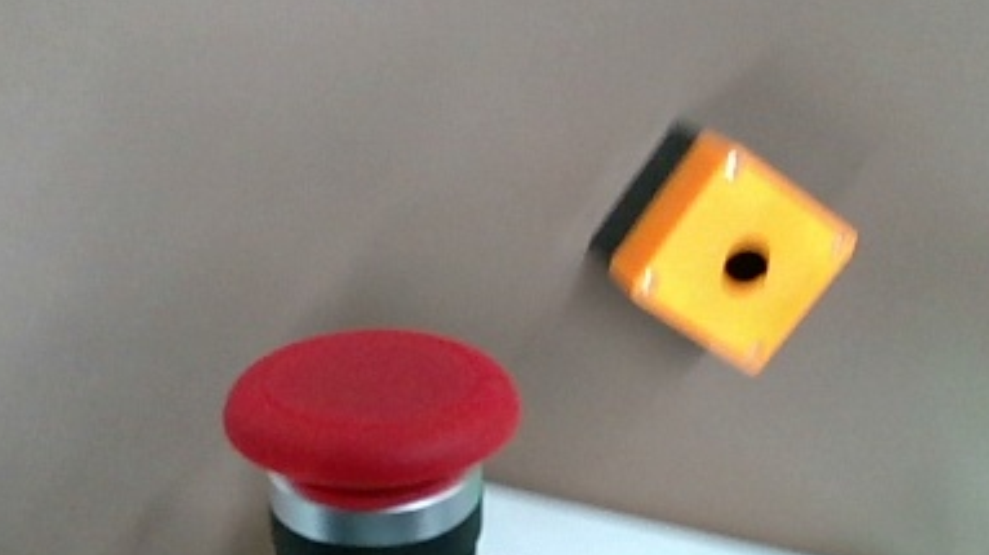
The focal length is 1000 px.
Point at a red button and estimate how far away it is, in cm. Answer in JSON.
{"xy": [370, 411], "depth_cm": 13.6}
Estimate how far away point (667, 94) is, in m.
0.458
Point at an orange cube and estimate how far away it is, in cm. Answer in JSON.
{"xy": [721, 246], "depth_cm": 42.3}
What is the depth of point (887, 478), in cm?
57.4
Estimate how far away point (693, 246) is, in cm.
42.0
